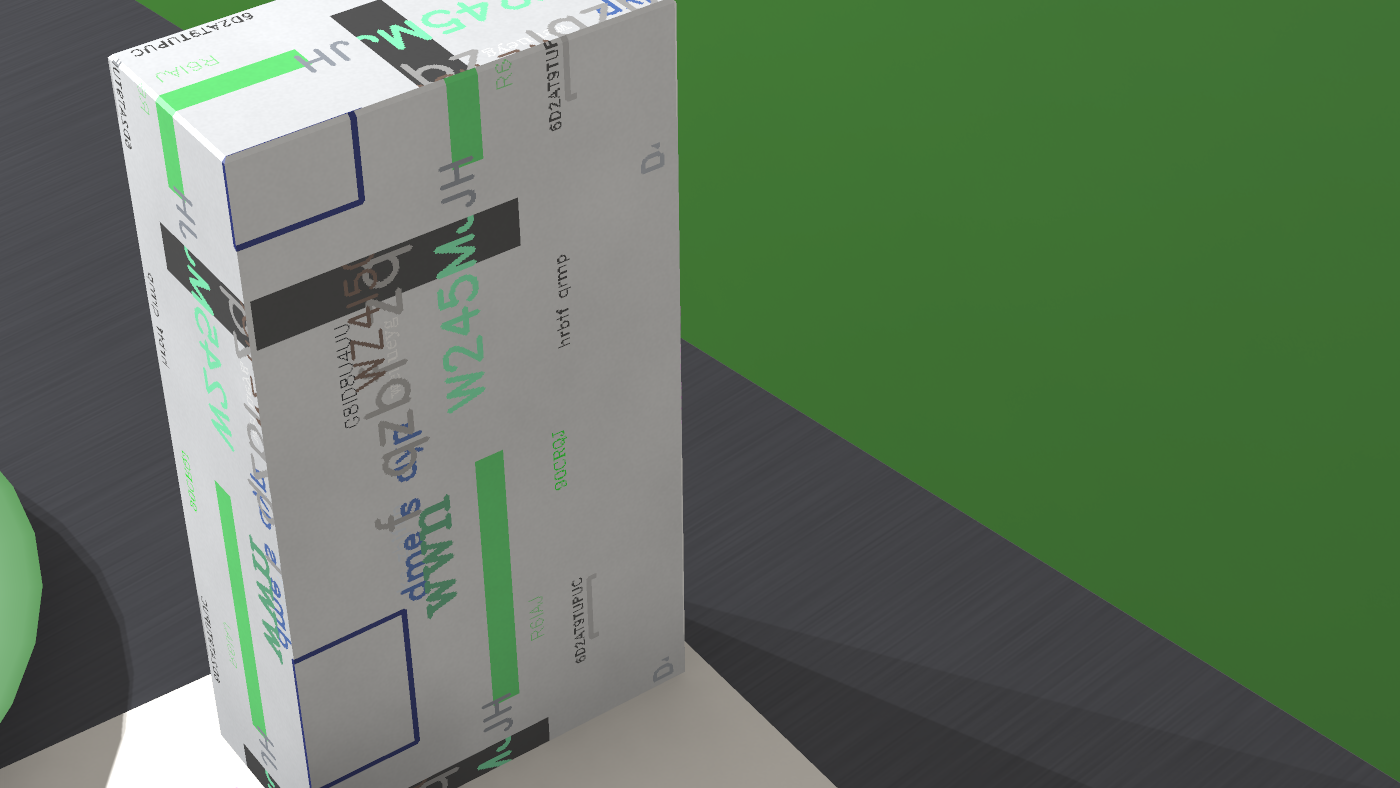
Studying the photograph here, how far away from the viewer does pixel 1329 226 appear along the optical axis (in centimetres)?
63.4

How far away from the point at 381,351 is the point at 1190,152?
0.881ft

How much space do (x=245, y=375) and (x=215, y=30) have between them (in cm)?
6.2

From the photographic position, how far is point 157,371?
66.5 centimetres

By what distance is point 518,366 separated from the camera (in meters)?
0.49

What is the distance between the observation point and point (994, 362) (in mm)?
751

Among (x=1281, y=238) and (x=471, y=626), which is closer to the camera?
(x=471, y=626)

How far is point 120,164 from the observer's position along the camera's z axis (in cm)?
74.4

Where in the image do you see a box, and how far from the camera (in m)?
(418,369), 0.477 m

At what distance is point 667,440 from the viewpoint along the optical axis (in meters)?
0.53

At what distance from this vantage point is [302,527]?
480 mm

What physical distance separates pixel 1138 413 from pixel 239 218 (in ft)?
1.14

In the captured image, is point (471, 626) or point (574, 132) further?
point (471, 626)

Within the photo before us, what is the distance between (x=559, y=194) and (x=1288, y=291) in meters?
0.25

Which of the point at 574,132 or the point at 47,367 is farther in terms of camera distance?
the point at 47,367

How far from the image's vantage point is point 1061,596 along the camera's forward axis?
23.38 inches

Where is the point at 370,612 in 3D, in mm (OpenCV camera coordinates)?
(-64, 43, 502)

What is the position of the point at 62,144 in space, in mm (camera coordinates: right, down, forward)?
(-186, -73, 753)
